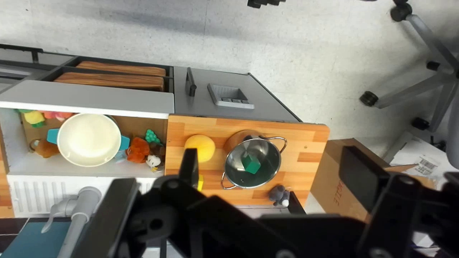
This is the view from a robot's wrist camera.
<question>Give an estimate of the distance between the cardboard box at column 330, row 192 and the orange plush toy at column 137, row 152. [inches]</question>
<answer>Looks like 37.0 in.</answer>
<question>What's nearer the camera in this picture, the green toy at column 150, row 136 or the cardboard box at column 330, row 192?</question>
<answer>The green toy, by the look of it.</answer>
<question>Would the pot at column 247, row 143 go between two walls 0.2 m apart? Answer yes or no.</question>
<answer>yes</answer>
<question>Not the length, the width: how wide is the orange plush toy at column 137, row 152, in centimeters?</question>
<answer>It measures about 4.8 cm.</answer>
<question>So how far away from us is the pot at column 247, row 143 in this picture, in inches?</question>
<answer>24.7 in.</answer>
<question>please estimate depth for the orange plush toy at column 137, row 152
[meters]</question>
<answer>The orange plush toy at column 137, row 152 sits about 0.630 m away.</answer>
